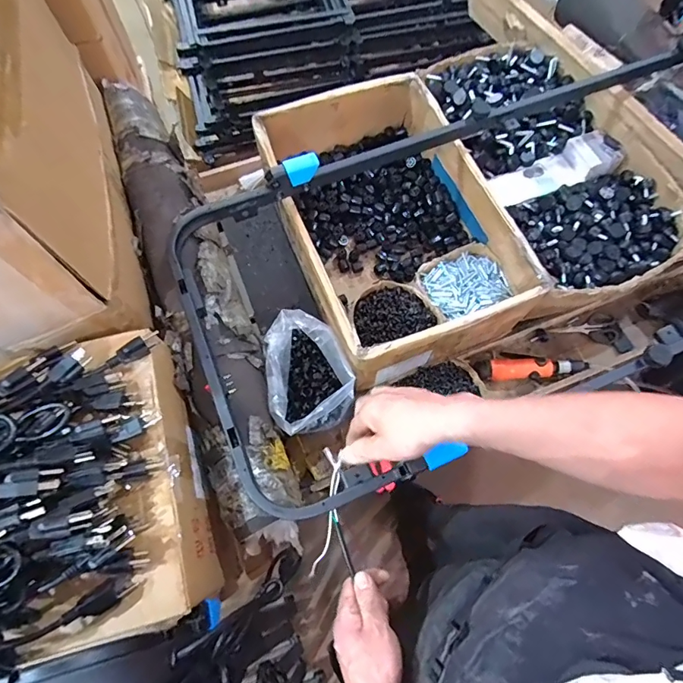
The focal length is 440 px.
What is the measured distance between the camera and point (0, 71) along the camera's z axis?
0.420 metres

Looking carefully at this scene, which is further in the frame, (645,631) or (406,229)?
(406,229)

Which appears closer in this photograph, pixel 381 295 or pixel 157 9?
pixel 381 295

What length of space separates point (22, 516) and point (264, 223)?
2.274 feet

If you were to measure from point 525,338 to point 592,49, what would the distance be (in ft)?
2.222

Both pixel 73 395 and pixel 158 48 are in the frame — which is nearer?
pixel 73 395

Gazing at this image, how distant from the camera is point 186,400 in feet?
2.061

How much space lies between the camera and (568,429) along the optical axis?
415mm

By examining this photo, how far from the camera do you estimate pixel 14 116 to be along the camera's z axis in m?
0.433

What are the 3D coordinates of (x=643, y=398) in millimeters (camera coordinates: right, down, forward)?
(283, 53, 416)

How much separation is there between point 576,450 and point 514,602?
14.8 cm

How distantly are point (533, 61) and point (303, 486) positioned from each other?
992 mm

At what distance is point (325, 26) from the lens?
150.3 centimetres

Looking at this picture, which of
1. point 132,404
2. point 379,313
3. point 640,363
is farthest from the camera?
point 379,313

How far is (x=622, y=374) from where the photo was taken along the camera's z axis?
2.030 feet

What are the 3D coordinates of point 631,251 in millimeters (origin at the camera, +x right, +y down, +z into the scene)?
(523, -162, 800)

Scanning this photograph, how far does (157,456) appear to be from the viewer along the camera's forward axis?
53.0 cm

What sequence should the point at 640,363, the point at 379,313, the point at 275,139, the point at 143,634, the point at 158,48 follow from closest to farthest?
the point at 143,634 < the point at 640,363 < the point at 379,313 < the point at 275,139 < the point at 158,48

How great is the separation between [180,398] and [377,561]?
953mm

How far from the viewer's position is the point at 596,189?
34.69 inches

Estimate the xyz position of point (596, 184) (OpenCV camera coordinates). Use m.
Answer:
(0.513, -0.317, 0.890)

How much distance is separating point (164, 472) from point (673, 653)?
47.1 cm

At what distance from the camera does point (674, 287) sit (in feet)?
3.020
